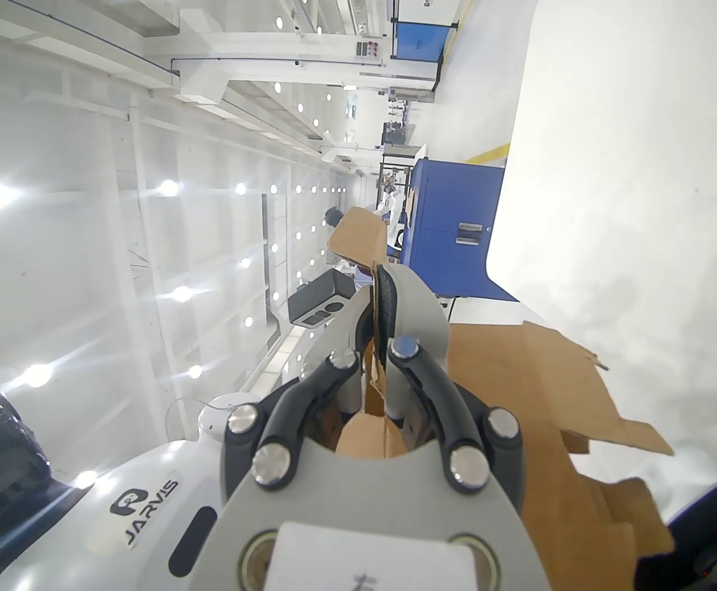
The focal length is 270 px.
- how far away is the white sticker located at (369, 559) from the camera in this shot
In meters, please. Answer in JSON.
- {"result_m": 0.05}
- The point at (91, 361) — depth, in meters? Answer in JSON.
- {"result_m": 3.09}
- Measure how far the point at (149, 39) and the white sticker located at (369, 559) are from each other. In meters, please. Answer in JSON.
- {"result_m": 6.09}
- How far away does the point at (152, 221) sit from the point where this was shot, in meters? Answer in JSON.
- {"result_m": 3.83}
- How far away from the viewer does the point at (459, 174) sit, in meters? Answer in JSON.
- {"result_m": 1.27}
- Which has the larger depth value, the point at (149, 39) or the point at (496, 458)? Answer in JSON.
- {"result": "point at (149, 39)"}
